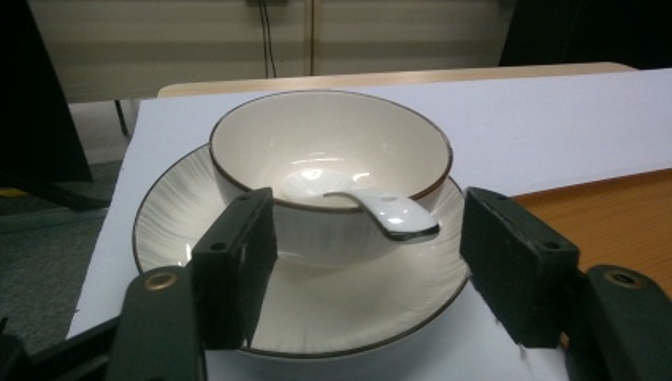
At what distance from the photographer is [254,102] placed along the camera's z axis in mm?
192

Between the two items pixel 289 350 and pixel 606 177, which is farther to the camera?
pixel 606 177

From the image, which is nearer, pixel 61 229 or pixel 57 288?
pixel 57 288

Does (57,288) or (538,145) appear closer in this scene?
(538,145)

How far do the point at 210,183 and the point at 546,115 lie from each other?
36.1cm

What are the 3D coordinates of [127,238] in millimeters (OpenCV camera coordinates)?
(-125, 29, 204)

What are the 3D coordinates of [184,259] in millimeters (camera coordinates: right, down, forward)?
(-78, 35, 176)

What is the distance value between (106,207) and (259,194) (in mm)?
1231

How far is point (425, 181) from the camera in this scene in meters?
0.171

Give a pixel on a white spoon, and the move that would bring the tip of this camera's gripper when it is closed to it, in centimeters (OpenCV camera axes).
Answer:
(392,215), offset (0.7, 0.0, -0.9)

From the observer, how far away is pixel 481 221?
0.091 metres

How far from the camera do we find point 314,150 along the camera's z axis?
212mm

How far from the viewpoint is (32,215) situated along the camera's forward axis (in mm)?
1037

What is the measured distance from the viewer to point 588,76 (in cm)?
49.6

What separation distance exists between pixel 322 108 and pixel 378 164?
0.155 feet

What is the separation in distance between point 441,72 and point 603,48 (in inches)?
42.16

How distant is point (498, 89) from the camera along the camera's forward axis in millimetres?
432

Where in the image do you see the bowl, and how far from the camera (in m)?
(328,151), 0.214 m

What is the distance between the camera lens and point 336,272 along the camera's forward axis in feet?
0.609
